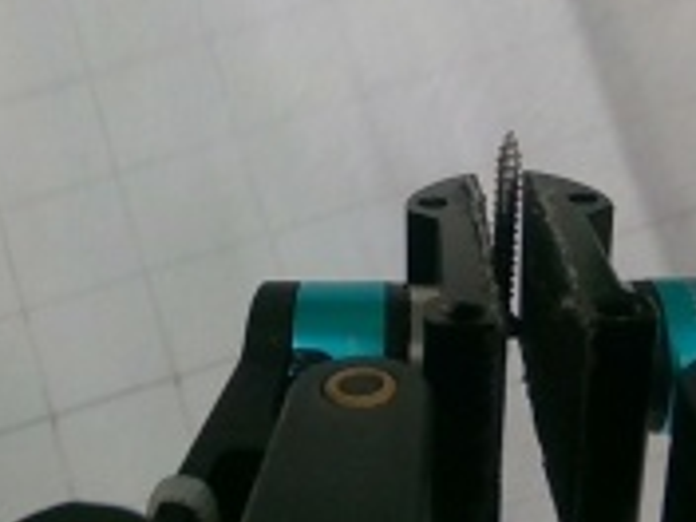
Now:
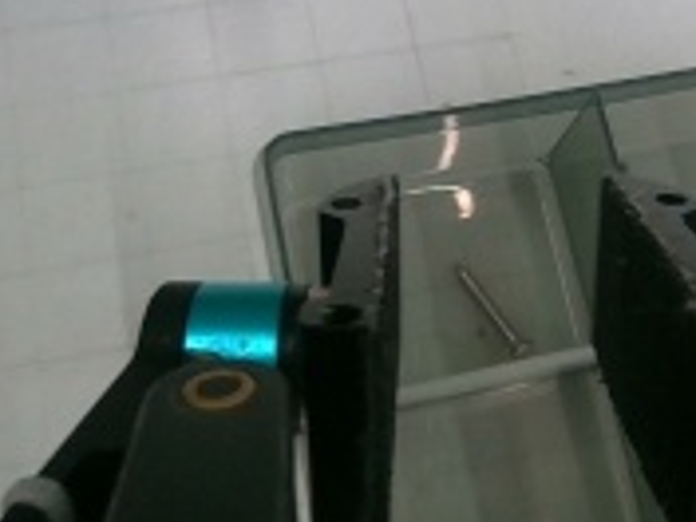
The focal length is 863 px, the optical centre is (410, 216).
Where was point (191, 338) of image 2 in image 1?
on the gripper
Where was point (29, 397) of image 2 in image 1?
out of view
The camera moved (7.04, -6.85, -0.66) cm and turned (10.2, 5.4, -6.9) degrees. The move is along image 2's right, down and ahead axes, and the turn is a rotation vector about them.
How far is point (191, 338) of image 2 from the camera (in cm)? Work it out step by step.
Match in image 1: it moves with the camera, so can't triangulate
Estimated depth ≈ 8.0 cm
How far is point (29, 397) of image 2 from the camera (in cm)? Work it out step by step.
Match in image 1: out of view, so can't triangulate
Estimated depth ≈ 17.9 cm
